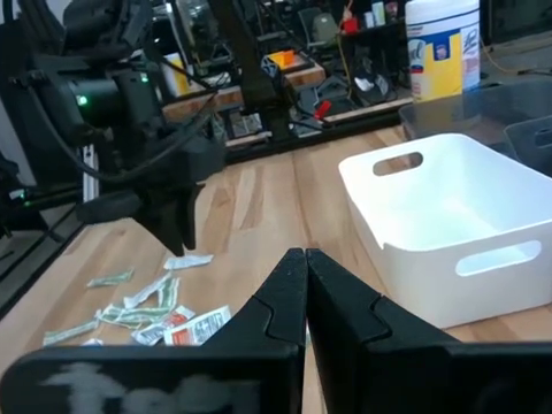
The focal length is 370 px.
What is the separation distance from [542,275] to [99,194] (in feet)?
1.238

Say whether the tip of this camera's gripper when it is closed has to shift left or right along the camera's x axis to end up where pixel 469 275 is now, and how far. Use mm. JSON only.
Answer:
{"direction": "right", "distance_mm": 121}

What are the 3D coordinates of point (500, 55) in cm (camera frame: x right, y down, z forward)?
(236.1, -158.7, 386.4)

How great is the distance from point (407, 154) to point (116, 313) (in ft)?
1.185

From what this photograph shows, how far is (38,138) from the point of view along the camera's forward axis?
0.309 metres

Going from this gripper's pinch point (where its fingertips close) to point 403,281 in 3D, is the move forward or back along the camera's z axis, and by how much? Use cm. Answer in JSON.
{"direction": "forward", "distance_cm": 15.8}

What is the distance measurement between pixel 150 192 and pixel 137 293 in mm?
126

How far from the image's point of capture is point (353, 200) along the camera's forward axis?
0.362 meters

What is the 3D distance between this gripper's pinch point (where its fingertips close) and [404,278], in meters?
0.177

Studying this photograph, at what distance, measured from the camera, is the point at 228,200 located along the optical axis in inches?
23.56

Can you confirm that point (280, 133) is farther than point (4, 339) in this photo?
Yes

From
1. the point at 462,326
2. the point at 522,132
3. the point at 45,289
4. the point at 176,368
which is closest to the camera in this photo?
the point at 176,368

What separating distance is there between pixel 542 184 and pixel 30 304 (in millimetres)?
552

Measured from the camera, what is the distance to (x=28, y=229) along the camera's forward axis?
3.152 meters

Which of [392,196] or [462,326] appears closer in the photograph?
[462,326]

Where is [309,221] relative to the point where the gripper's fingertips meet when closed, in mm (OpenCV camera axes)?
(32, 0, 367)

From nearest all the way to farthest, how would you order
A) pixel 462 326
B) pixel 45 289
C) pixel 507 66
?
pixel 462 326, pixel 45 289, pixel 507 66

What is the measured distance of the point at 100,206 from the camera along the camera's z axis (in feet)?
1.105

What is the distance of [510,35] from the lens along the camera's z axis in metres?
4.288

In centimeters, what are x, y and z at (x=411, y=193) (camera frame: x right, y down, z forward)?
(15.7, -1.5, 43.2)

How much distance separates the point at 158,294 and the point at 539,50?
184.85 inches

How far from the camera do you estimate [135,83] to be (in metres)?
0.354

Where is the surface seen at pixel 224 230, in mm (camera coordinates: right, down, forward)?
(-69, 32, 508)

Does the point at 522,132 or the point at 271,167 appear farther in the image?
the point at 271,167

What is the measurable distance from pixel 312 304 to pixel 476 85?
0.644 metres

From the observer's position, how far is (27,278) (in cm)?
51.8

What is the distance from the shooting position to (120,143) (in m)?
0.357
